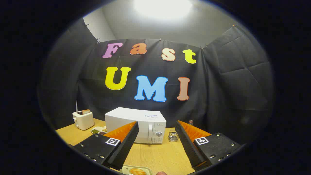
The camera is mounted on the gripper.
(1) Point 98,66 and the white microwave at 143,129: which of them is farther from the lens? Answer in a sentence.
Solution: Between point 98,66 and the white microwave at 143,129, the more distant from the lens is point 98,66.
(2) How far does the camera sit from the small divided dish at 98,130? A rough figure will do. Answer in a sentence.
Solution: The z-distance from the camera to the small divided dish at 98,130 is 18 in.
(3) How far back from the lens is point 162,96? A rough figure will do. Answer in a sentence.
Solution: The distance between the camera and point 162,96 comes out to 34 in.
